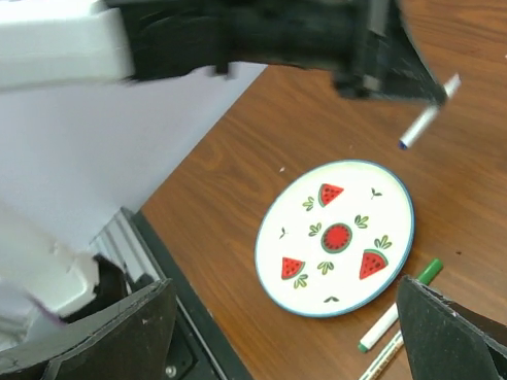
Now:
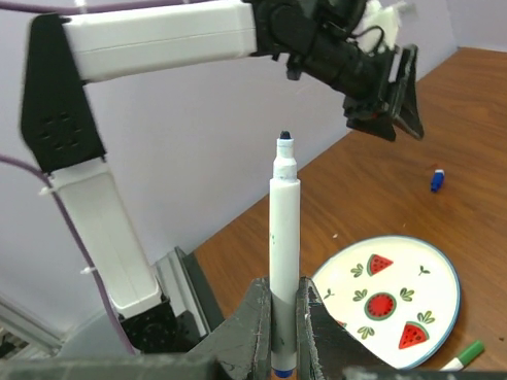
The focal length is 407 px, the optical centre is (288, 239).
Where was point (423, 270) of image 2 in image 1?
[374, 193]
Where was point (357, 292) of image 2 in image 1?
[311, 227]
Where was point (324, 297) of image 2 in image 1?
[279, 237]
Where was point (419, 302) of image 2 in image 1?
[375, 227]
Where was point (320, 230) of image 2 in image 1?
[266, 165]
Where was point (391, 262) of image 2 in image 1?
[341, 189]
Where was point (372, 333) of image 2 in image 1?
[332, 267]
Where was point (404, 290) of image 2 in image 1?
[358, 218]
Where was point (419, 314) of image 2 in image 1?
[376, 240]
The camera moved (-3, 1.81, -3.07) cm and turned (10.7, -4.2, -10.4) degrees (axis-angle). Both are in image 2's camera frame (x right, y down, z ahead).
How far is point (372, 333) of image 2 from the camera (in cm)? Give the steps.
In image 1: (332, 267)
Lens distortion: small
Without the rotation = (332, 267) rotated by (-10.7, 4.2, 10.4) degrees = (351, 356)
Parallax in y = 356 − 333 = 23 px
Pixels from centre = 356 − 239 = 117 px
Depth = (focal length × move down − pixels from centre × move ahead) / parallax = (407 × 1.81 − 117 × (-3.07)) / 23 = (736.67 − (-359.19)) / 23 = 1095.86 / 23 = 47.6 cm
